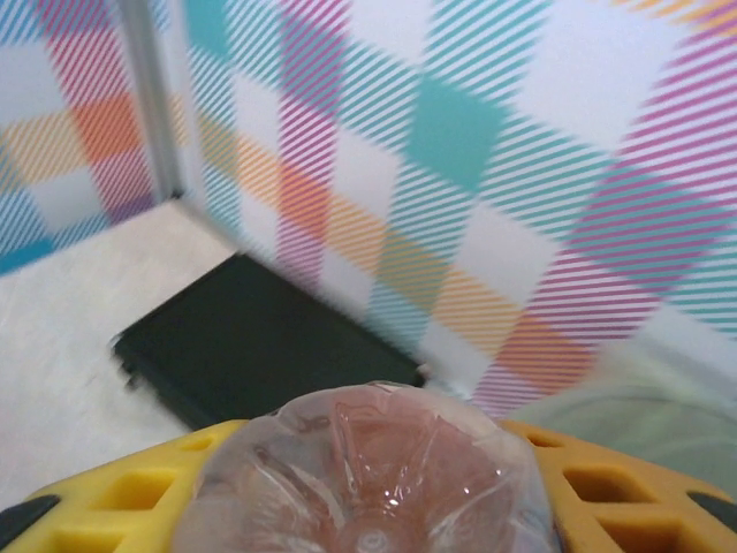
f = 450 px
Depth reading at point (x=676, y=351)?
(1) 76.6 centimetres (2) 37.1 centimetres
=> (2)
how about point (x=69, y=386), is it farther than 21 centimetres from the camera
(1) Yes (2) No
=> (1)
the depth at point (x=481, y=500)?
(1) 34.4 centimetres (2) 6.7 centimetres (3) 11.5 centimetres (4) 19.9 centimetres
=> (2)
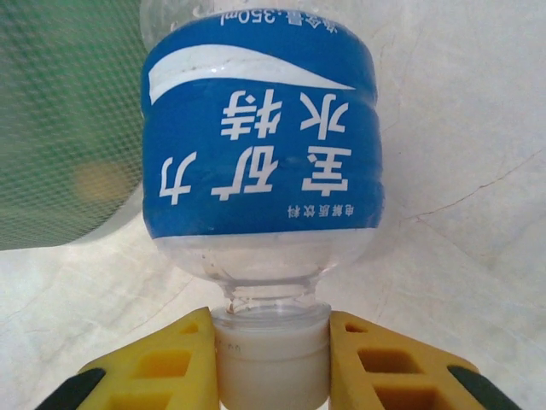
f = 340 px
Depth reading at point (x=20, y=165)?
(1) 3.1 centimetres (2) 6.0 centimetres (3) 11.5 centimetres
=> (3)
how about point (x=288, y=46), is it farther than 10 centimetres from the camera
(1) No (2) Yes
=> (1)
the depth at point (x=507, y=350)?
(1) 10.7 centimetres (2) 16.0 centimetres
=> (1)
